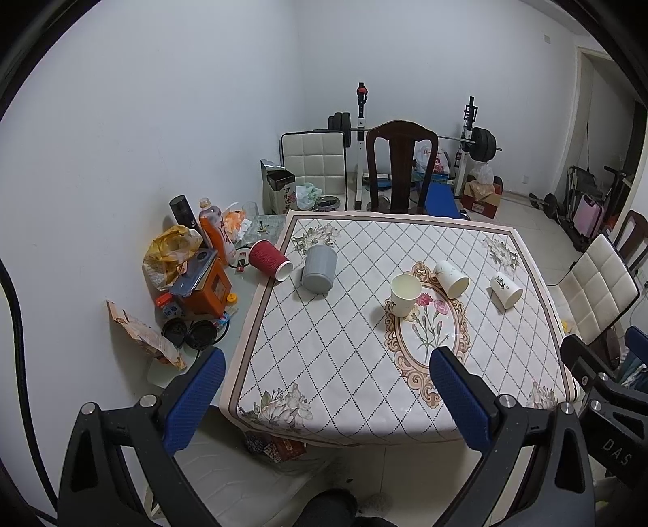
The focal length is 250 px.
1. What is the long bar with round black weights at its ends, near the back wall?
It is a barbell resting on a rack.
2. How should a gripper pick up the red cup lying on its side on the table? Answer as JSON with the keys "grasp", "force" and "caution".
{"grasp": "close the jaws across the sides of the cup's body", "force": "light", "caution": "it is on its side and may roll, so approach slowly and avoid crushing it"}
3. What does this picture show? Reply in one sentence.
Black robot grippers with blue pads reach toward a table with a patterned cloth and several cups on it, in a white-walled room with chairs and a barbell on a rack.
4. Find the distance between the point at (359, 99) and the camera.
167.6 centimetres from the camera.
